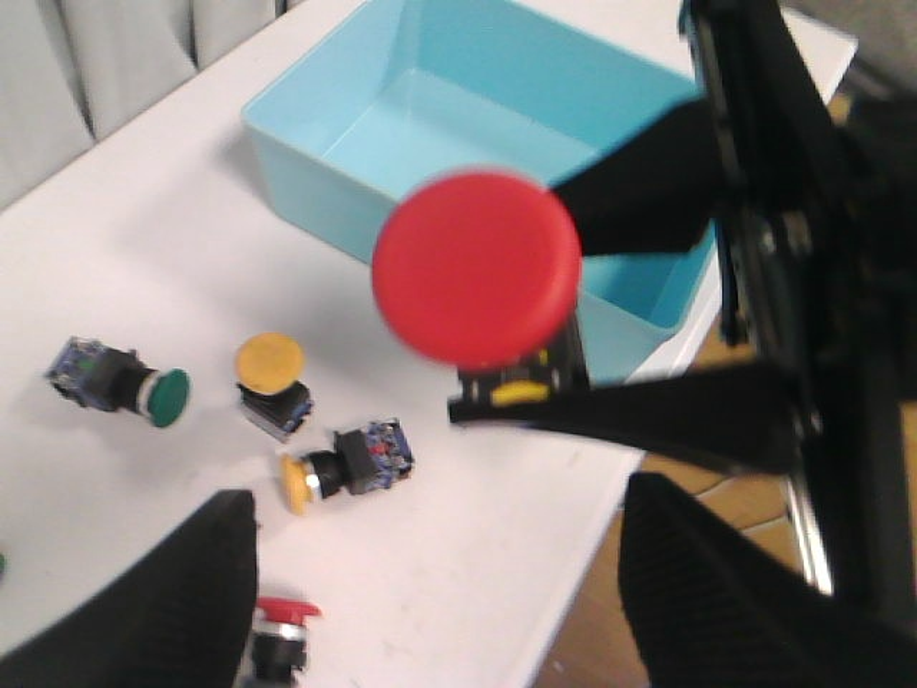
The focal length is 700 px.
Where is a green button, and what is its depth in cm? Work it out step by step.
Position in the image: (166, 402)
Opposite edges: (154, 423), (183, 372)
Span in pixels = sqrt((183 - 154)^2 + (423 - 372)^2) = 59 px
Physical span ≈ 3.5 cm
Distance from the camera = focal length * physical span / span in pixels = 700 * 3.5 / 59 = 41.5 cm
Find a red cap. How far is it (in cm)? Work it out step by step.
Position in the image: (476, 258)
Opposite edges: (373, 270), (581, 270)
Span in pixels = 581 - 373 = 208 px
Physical span ≈ 4.5 cm
Distance from the camera = focal length * physical span / span in pixels = 700 * 4.5 / 208 = 15.1 cm
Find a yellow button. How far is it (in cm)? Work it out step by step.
Position in the image: (268, 359)
Opposite edges: (237, 352), (299, 373)
Span in pixels = sqrt((299 - 237)^2 + (373 - 352)^2) = 65 px
Physical span ≈ 3.8 cm
Distance from the camera = focal length * physical span / span in pixels = 700 * 3.8 / 65 = 40.9 cm
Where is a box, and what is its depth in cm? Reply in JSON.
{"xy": [421, 89], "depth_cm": 62.1}
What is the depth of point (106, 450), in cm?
44.3
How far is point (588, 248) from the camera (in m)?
0.200
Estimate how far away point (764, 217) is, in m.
0.160
